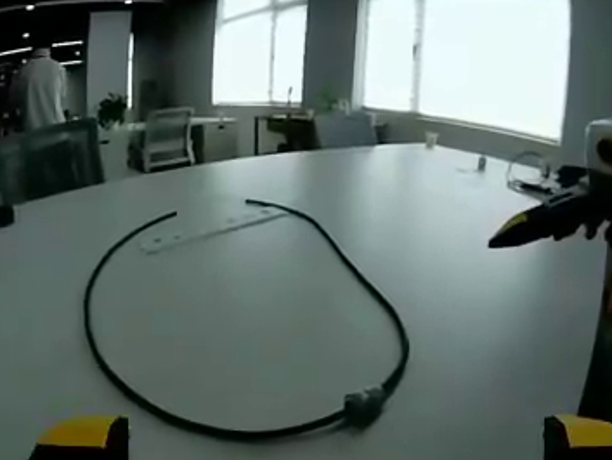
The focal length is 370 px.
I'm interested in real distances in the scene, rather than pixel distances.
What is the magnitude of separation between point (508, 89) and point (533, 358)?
2.42 meters

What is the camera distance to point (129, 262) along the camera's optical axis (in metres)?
0.51

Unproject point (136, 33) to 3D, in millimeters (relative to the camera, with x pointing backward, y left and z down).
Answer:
(-6377, 3646, -4171)

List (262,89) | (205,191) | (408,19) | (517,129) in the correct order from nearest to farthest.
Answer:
(205,191) < (517,129) < (408,19) < (262,89)

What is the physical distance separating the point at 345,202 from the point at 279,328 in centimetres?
50.3

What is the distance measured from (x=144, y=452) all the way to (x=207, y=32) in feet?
18.80

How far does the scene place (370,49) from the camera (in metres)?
2.95

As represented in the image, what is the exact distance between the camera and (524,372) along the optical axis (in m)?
0.29

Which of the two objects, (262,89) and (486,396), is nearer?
(486,396)

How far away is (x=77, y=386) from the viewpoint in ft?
0.87

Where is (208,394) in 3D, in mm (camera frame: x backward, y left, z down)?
(-278, 84, 136)

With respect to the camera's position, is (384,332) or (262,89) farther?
(262,89)

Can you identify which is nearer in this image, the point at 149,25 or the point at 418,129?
the point at 418,129

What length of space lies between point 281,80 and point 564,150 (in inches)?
118.19

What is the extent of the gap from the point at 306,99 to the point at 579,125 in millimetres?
2579

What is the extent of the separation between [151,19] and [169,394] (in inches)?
304.15

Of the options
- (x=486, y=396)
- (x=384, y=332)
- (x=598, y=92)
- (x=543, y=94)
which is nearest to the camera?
(x=486, y=396)

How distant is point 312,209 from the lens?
767 millimetres

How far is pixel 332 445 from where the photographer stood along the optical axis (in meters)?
0.23

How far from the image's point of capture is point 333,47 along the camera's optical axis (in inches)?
124.61

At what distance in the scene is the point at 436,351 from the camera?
1.103 ft

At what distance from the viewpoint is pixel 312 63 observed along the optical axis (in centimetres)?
341.0

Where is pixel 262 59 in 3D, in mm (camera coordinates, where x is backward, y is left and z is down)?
(-4065, 548, -2043)
